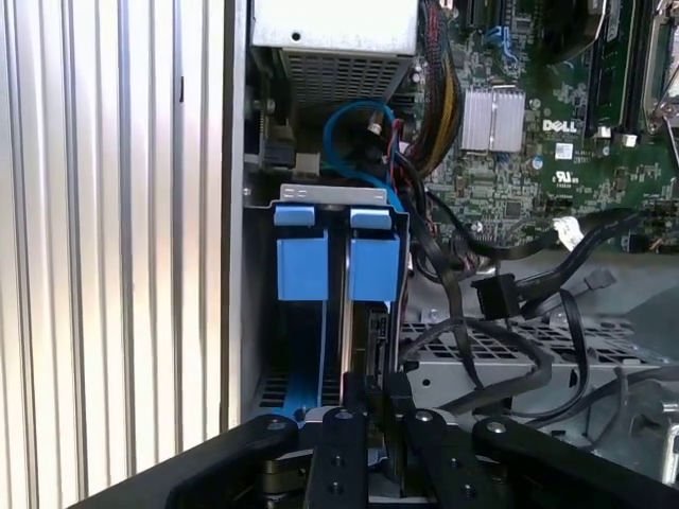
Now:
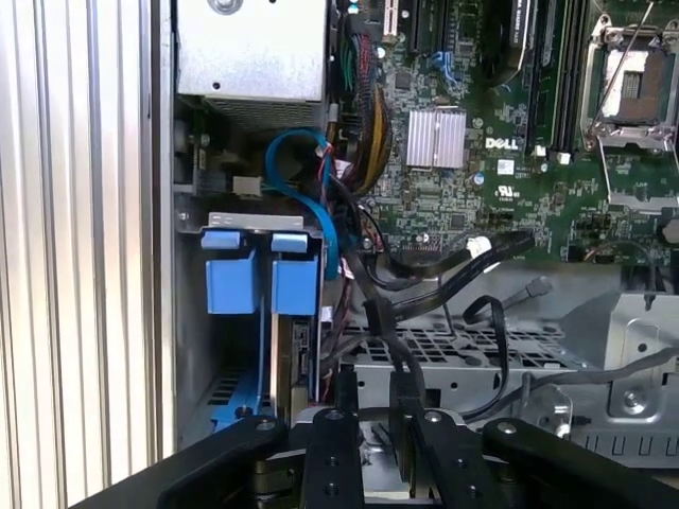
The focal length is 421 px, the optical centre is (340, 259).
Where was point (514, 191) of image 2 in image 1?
[572, 177]
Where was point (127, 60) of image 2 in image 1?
[160, 39]
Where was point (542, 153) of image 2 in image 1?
[607, 134]
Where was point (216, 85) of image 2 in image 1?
[296, 36]
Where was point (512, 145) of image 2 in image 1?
[571, 128]
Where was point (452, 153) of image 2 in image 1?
[510, 135]
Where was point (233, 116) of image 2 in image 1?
[299, 81]
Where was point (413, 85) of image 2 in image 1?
[467, 64]
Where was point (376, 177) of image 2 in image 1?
[442, 155]
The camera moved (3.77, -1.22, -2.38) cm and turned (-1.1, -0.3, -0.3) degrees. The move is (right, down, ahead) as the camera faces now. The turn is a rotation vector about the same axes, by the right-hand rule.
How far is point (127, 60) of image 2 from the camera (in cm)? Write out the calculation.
Same point in image 1: (160, 39)
Lens distortion: small
With the camera's turn undone = (160, 39) rotated by (1.1, 0.3, 0.3) degrees = (162, 28)
Disparity in x = 162 - 127 = 35 px
Pixels from centre = 162 - 340 = -178 px
Depth = (focal length * move right - pixels from centre * move ahead) / disparity = (421 * 3.77 - (-178) * (-2.38)) / 35 = (1587.17 - 423.64) / 35 = 1163.53 / 35 = 33.2 cm
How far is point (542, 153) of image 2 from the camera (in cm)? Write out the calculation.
Same point in image 1: (607, 134)
Lens distortion: small
With the camera's turn undone = (607, 134) rotated by (1.1, 0.3, 0.3) degrees = (612, 126)
Disparity in x = 612 - 542 = 70 px
Pixels from centre = 612 - 340 = 272 px
Depth = (focal length * move right - pixels from centre * move ahead) / disparity = (421 * 3.77 - 272 * (-2.38)) / 70 = (1587.17 - (-647.36)) / 70 = 2234.53 / 70 = 31.9 cm
